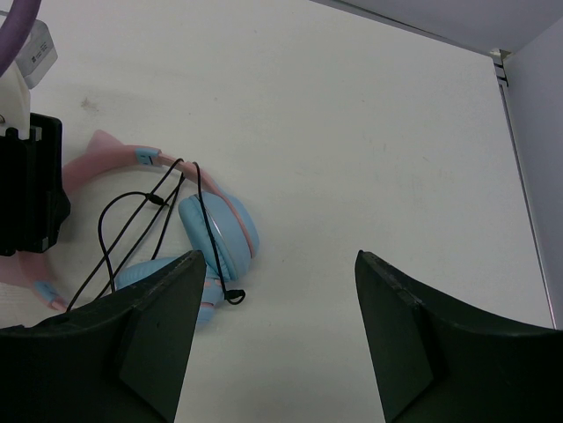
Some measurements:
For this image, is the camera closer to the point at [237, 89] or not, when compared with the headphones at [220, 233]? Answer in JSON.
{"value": false}
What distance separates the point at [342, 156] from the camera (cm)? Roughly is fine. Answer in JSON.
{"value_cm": 46}
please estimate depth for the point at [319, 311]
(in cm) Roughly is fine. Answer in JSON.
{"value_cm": 38}
